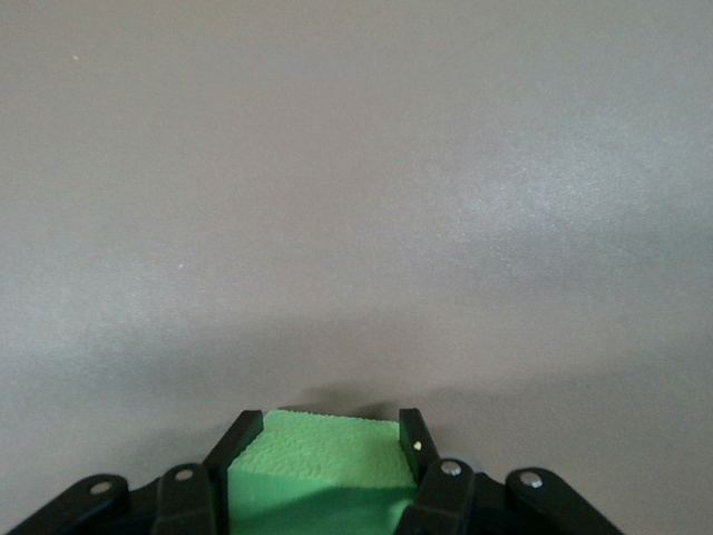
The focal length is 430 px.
> What's the distance from my viewpoint to the green block at (316,468) in m?
0.129 m.
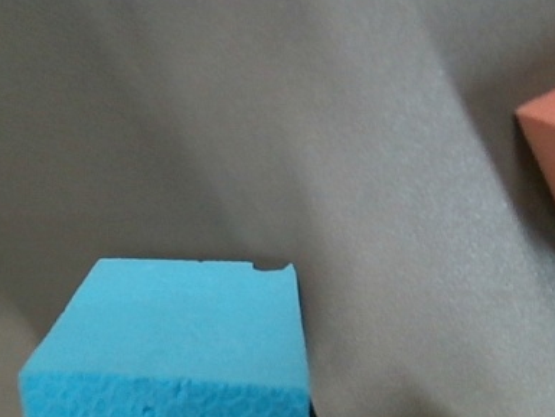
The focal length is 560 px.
> What's the distance from my viewpoint to the blue block at (172,377) in m?
0.105 m.
